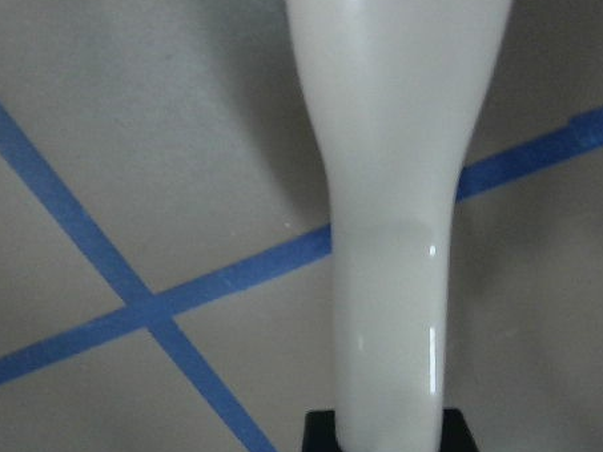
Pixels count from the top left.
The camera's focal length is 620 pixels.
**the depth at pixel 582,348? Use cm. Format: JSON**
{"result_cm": 20.1}

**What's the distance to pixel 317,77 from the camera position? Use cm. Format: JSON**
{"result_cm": 10.5}

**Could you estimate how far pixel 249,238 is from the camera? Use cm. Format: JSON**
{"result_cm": 18.3}

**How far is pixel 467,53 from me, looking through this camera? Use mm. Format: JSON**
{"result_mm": 99}

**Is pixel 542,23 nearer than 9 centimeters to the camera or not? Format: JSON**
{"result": false}

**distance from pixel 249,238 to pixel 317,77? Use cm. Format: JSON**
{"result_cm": 8.6}

